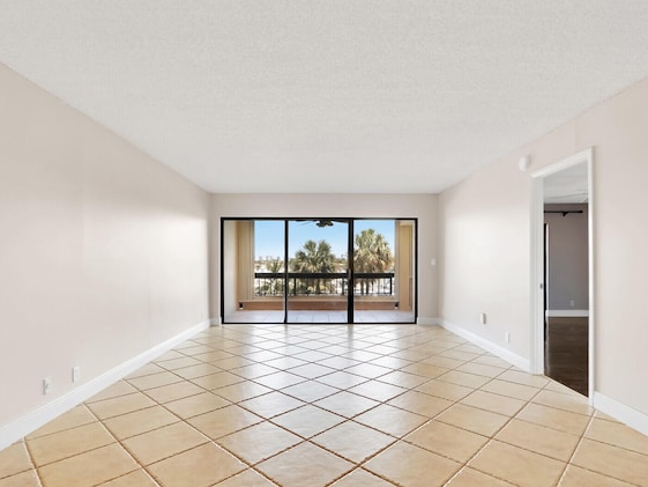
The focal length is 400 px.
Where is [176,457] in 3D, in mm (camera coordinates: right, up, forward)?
(-899, -1300, 2452)

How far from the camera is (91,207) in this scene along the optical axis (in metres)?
3.59

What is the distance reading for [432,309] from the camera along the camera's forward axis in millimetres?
7559

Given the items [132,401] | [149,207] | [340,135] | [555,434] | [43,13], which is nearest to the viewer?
[43,13]

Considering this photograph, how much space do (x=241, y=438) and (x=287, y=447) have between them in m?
0.33

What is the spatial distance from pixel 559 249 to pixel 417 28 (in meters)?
8.08

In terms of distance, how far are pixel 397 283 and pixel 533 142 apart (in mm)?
5303

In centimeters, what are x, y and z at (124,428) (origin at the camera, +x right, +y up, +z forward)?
(-143, -132, 289)

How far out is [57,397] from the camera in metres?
3.08

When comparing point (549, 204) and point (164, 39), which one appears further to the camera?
point (549, 204)

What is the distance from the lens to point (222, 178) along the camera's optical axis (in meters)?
6.15

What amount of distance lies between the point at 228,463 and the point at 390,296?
705 cm

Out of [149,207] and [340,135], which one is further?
[149,207]

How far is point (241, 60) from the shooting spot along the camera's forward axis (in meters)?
2.52

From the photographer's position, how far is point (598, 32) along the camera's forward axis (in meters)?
2.19

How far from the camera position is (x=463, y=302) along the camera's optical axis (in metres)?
6.26

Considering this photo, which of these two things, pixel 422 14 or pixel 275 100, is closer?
pixel 422 14

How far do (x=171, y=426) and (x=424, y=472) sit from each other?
179cm

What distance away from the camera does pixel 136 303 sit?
14.6 feet

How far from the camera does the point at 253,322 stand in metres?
7.64

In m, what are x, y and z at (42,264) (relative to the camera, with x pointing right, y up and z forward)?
(-2.06, -0.15, 2.94)

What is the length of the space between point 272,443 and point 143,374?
223 centimetres

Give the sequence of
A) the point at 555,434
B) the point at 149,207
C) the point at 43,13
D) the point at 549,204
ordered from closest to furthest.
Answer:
1. the point at 43,13
2. the point at 555,434
3. the point at 149,207
4. the point at 549,204
